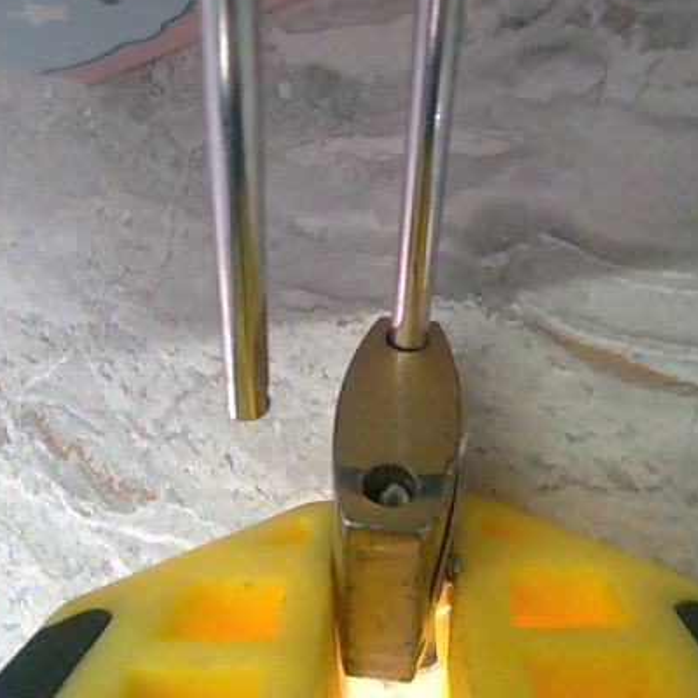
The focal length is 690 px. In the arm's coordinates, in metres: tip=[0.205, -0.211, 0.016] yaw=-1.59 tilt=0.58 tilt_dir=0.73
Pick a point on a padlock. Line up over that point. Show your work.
Padlock: pixel (396, 437)
Spot straight below the gripper: (395, 519)
Error right in the picture ≈ 0.011 m
Error up in the picture ≈ 0.019 m
Picture right, in the arm's axes = (cos(yaw), sin(yaw)) = (cos(-1.59), sin(-1.59)) = (-0.019, -1.000)
Picture up, in the arm's axes = (-sin(yaw), cos(yaw)) = (1.000, -0.019)
Move = error right × picture right + error up × picture up = 0.011 × (-0.019, -1.000) + 0.019 × (1.000, -0.019) = (0.019, -0.011) m
New position = tip + move = (0.205, -0.211) + (0.019, -0.011) = (0.224, -0.222) m
Length of the move = √(0.019² + (-0.011)²) = 0.022 m
Lined up to begin with (within 0.02 m)? 0.022 ≥ 0.02, so no
